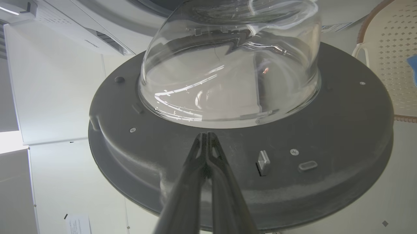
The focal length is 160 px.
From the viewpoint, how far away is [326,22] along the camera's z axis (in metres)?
0.43

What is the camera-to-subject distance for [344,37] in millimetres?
539
